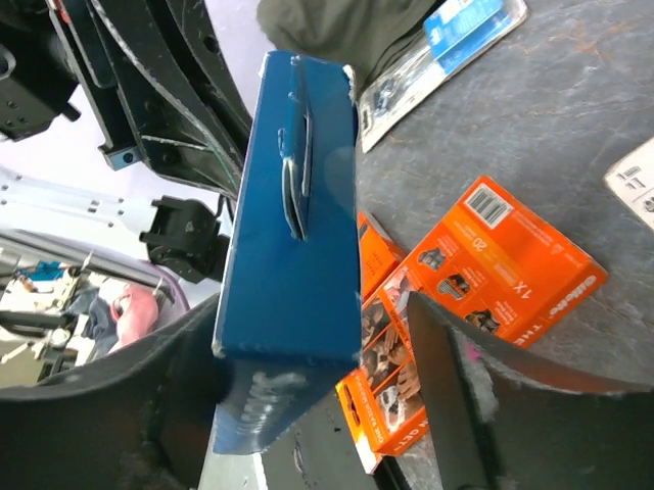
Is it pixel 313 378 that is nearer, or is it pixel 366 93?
pixel 313 378

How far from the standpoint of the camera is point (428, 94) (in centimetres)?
39.1

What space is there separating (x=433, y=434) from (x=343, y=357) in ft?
0.157

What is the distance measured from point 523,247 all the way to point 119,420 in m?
0.219

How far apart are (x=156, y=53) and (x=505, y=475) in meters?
0.202

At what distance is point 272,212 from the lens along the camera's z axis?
0.104 meters

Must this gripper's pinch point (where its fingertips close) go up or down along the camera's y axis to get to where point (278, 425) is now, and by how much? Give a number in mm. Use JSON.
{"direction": "down", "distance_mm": 41}

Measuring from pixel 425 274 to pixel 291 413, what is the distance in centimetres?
17.7

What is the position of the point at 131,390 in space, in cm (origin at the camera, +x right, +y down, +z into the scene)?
(-3.4, 2.5, 6.9)

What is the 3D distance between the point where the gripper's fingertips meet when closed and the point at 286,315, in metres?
0.060

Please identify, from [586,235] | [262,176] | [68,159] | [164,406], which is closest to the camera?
[164,406]

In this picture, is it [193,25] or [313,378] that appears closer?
[313,378]

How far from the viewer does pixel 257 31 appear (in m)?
0.690

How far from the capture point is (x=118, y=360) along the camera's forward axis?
85 millimetres

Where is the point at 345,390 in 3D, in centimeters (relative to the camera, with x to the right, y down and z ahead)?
(1.6, 11.1, 30.6)

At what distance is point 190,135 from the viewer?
0.205 meters

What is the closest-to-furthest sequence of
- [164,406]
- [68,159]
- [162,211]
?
1. [164,406]
2. [162,211]
3. [68,159]

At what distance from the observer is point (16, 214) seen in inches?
16.97

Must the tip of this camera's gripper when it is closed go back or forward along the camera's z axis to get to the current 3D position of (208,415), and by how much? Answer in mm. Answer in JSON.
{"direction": "back", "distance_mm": 34}

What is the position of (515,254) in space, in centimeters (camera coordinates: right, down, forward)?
(10.9, 0.5, 22.8)

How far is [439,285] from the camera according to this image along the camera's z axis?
0.863ft

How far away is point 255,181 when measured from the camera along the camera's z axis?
0.109m

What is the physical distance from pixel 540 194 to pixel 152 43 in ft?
0.785

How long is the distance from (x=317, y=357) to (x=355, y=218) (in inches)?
1.54

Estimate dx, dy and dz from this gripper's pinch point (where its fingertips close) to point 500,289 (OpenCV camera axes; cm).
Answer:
(10.2, 0.4, 7.8)

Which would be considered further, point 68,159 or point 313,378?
point 68,159

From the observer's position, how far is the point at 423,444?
256 mm
